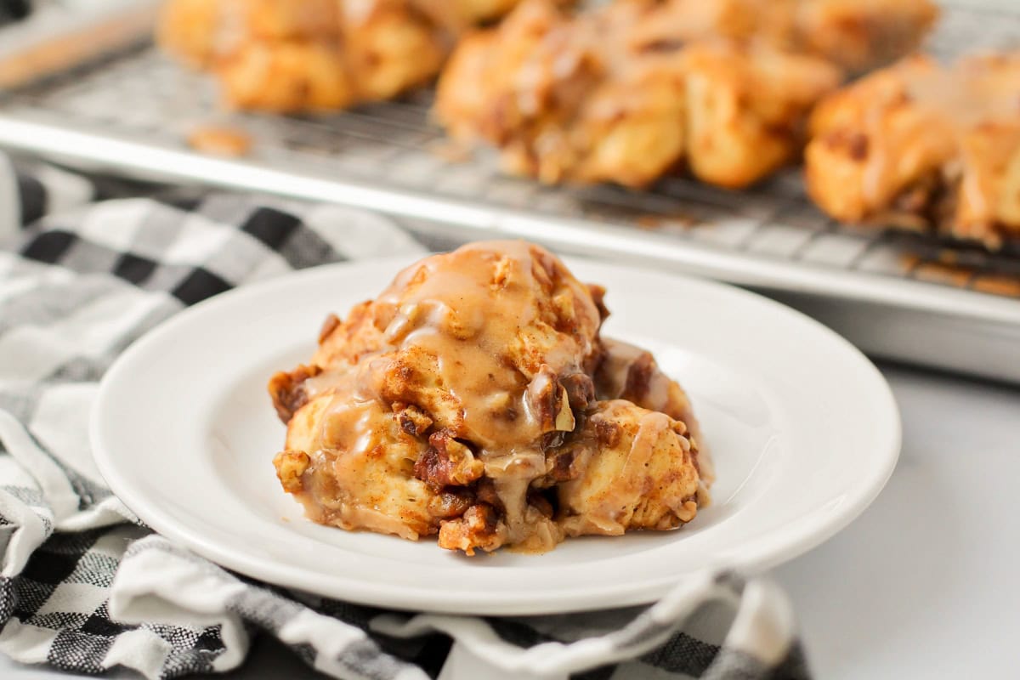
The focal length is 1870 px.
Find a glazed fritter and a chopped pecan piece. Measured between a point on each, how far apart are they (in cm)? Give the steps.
Glazed fritter: pixel (486, 413), depth ≈ 41.3 cm
Chopped pecan piece: pixel (447, 463), depth ≈ 41.3 cm
Offset across the image ≈ 1.4 cm
Depth offset = 41.3 - 41.3 = 0.0 cm
Distance = √(offset across the image² + depth offset²) = √(1.4² + 0.0²) = 1.4 cm
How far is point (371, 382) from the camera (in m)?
0.425
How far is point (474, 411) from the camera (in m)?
0.413
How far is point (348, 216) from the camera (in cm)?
59.4
